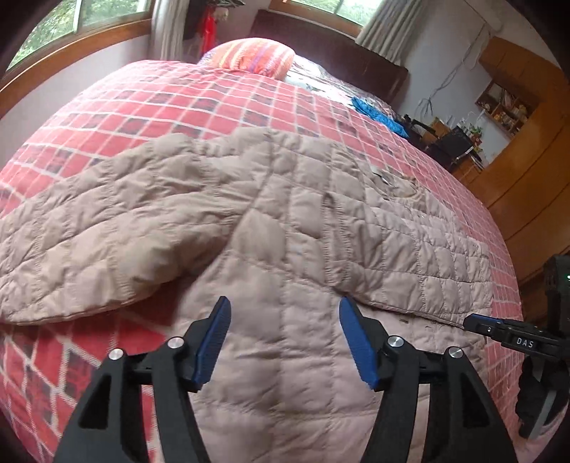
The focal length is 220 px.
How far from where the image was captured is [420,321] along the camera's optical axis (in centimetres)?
20.7

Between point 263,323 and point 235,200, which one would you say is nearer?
point 263,323

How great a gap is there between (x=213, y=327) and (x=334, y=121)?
45.0 centimetres

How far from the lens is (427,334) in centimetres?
19.6

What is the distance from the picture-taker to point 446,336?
202 mm

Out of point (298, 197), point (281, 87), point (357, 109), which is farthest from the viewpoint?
point (357, 109)

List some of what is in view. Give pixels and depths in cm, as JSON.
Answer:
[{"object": "orange striped pillow", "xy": [254, 57], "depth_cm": 88.2}, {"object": "blue cloth", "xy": [378, 114], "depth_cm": 135.7}, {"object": "red checked bedspread", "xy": [142, 107], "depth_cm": 25.7}, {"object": "beige quilted jacket", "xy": [277, 228], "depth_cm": 20.0}]

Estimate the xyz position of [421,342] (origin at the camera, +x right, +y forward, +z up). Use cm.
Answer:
(15.2, 18.8, -11.1)

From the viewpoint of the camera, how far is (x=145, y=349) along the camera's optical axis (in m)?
0.126

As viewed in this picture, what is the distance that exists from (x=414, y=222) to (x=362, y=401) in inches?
9.58

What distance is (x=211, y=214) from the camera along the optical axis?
0.581ft

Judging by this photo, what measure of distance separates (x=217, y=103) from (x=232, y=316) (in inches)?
13.70

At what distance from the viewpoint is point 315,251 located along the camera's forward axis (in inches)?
7.85

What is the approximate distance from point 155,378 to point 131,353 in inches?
4.22

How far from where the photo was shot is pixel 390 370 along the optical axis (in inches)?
2.38

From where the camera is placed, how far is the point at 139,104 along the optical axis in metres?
0.260

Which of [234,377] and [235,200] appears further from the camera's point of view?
[235,200]

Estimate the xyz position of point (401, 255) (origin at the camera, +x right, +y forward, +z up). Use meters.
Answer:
(0.135, 0.227, -0.015)
